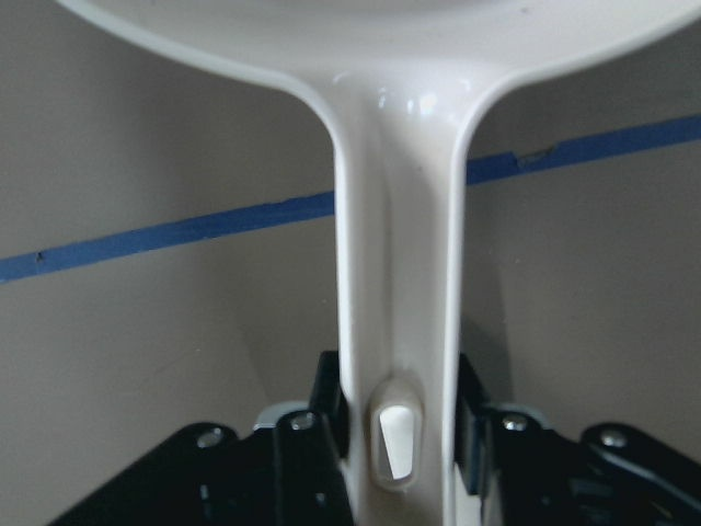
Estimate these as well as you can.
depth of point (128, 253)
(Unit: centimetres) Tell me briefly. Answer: The distance between the lens and point (128, 253) is 20.0 cm.
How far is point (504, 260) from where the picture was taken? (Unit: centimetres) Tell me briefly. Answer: Looking through the camera, point (504, 260) is about 20.6 cm away.
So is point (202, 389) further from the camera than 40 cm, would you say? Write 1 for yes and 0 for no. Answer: 0
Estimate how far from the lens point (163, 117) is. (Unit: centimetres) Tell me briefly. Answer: Point (163, 117) lies at roughly 18.1 cm from the camera.
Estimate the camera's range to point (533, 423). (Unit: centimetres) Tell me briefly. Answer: The distance between the lens and point (533, 423) is 10.7 cm.
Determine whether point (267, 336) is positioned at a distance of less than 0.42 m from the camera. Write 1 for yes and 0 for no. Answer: 1
